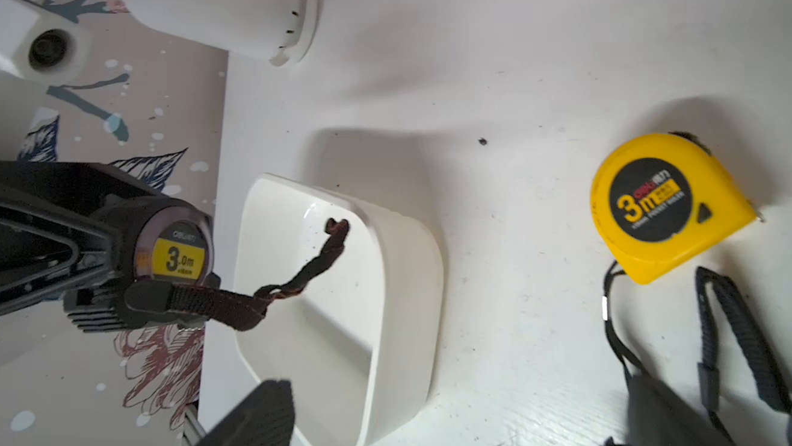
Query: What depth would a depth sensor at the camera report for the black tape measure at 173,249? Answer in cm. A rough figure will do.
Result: It's roughly 19 cm from the lens.
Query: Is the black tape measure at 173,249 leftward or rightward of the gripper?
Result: Left, no doubt.
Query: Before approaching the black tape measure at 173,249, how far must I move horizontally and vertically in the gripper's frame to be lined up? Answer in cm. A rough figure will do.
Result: It's 13 cm left and 3 cm down in the gripper's frame.
